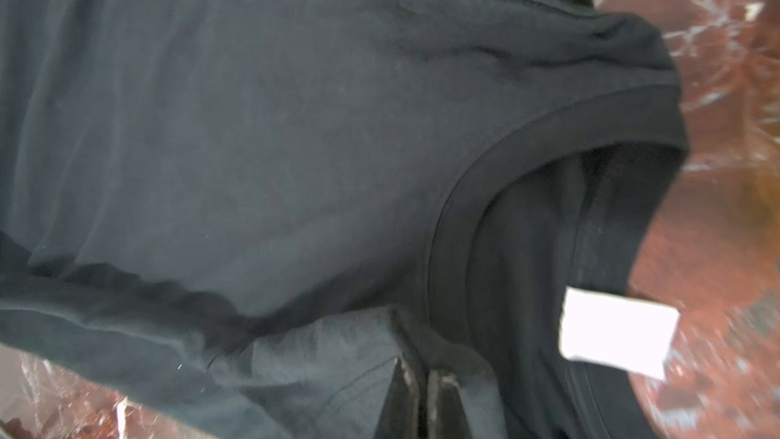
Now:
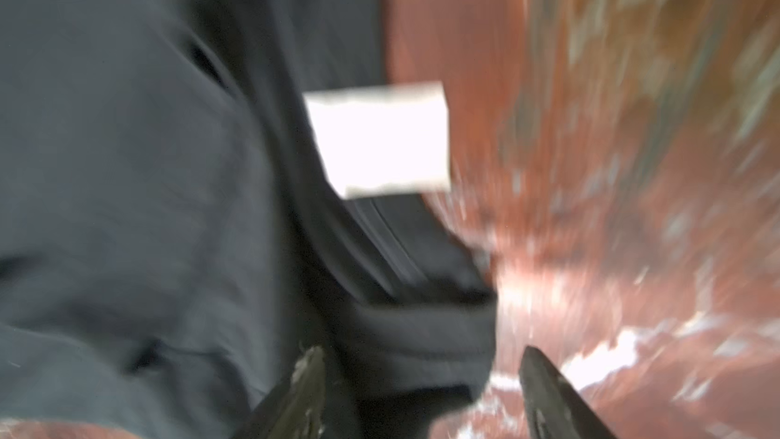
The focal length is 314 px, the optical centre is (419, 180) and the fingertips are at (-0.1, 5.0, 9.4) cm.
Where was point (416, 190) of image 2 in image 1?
[627, 370]
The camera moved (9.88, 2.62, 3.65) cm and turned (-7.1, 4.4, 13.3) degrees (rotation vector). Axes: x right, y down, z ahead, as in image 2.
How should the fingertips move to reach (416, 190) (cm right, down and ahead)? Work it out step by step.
Match in image 1: (627, 370)
Lens distortion: small
With the camera's turn undone = (627, 370) rotated by (7.1, -4.4, -13.3) degrees = (614, 269)
Disparity in x = 614 - 416 = 198 px
Pixels from centre = 614 - 419 = 195 px
Depth = (focal length * move right - pixels from centre * move ahead) / disparity = (314 * 9.88 - 195 * 3.65) / 198 = (3102.32 - 711.75) / 198 = 2390.57 / 198 = 12.1 cm
Right of the camera = (x - centre x) * depth / focal length = (416 - 419) * 12.1 / 314 = -0.1 cm
Down from the camera = (y - centre y) * depth / focal length = (190 - 180) * 12.1 / 314 = 0.4 cm
Offset = (right, down, depth) - fingertips = (-0.1, 0.4, 12.1) - (-0.1, 5.0, 9.4) = (0.0, -4.6, 2.7) cm
Between the fingers? no
